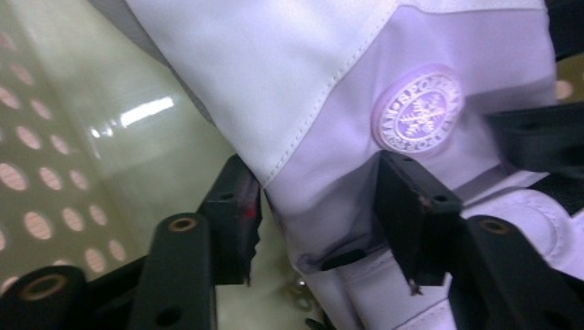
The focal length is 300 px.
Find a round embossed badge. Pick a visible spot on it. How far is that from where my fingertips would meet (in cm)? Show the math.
Where the fingertips would meet: pixel (317, 185), depth ≈ 11.4 cm
Round embossed badge: pixel (419, 106), depth ≈ 8.1 cm
Forward = object depth − fingertip depth = 8.1 − 11.4 = -3.3 cm
Right of the fingertips ≈ 2.5 cm
Down from the fingertips ≈ -2.3 cm
Straight-line distance = √(forward² + right² + down²) = √((-3.3)² + 2.5² + (-2.3)²) = 4.7 cm
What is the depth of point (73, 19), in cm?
13.1
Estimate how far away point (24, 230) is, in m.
0.08
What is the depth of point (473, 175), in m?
0.09
